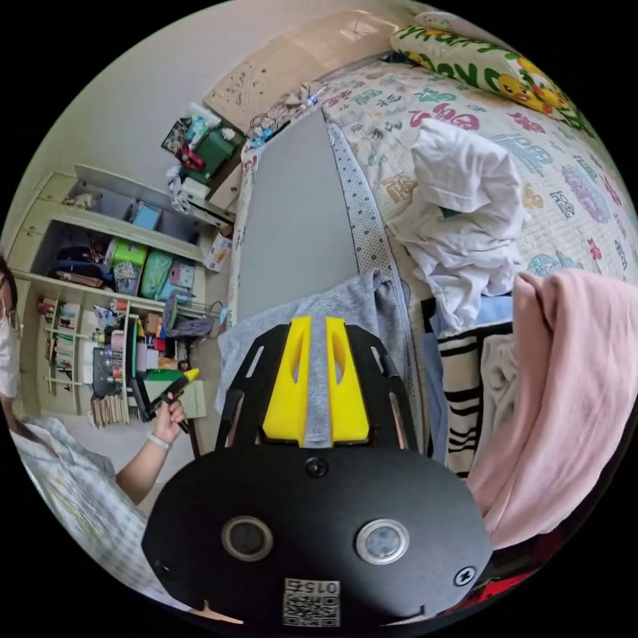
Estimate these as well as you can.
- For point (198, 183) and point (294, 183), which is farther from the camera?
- That would be point (198, 183).
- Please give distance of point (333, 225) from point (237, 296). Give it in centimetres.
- About 41.8 cm apart.
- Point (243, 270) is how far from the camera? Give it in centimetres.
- It's 62.8 cm away.
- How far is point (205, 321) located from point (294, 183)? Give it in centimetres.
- Around 164.1 cm.
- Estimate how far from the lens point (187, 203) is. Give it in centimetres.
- Estimated at 124.1 cm.
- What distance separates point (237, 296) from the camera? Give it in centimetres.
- I'd say 62.8 cm.
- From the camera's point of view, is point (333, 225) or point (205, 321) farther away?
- Point (205, 321) is farther.
